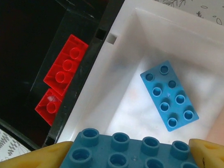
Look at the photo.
The white bin at (173, 26), relative to the gripper: left side or right side?
right
For the gripper to line up with the white bin at (173, 26), what vertical move in the gripper's own frame is needed, in centimetres? Round it. Use signs: + is up.
6
